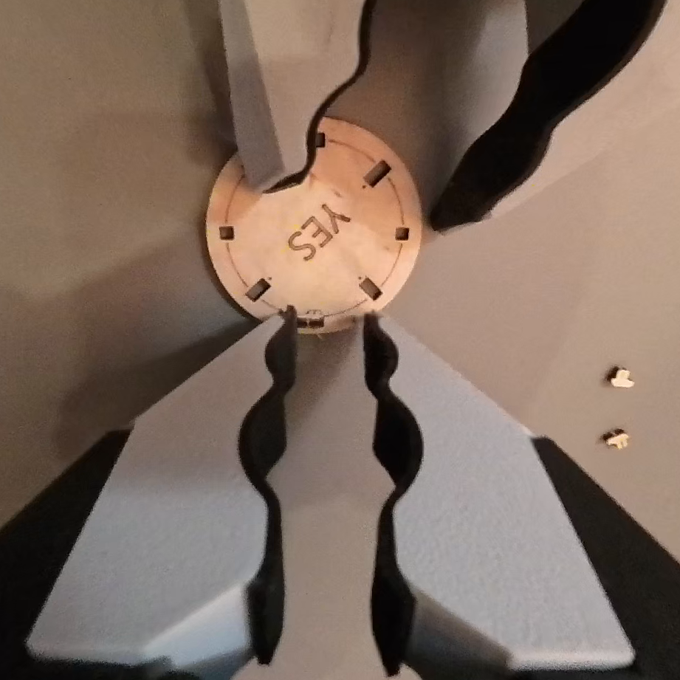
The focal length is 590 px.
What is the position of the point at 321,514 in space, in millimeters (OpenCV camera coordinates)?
(-6, 56, 186)

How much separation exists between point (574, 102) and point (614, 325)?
9.0cm

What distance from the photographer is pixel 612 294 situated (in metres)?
0.17

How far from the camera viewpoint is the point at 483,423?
0.10 m

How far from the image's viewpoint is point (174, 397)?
10.2cm

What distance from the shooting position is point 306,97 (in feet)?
0.32

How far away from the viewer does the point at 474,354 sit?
170 millimetres

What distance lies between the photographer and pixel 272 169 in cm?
11.7

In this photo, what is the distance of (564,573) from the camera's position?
7.1cm

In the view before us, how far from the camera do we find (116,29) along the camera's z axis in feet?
0.42

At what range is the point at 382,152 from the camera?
14.3 cm

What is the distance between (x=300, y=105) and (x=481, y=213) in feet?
0.16

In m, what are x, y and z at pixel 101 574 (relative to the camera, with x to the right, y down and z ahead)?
(-0.029, 0.028, 0.070)

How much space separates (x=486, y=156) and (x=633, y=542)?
8.1 cm

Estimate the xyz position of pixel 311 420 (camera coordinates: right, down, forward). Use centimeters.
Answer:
(-0.8, 2.4, 17.2)
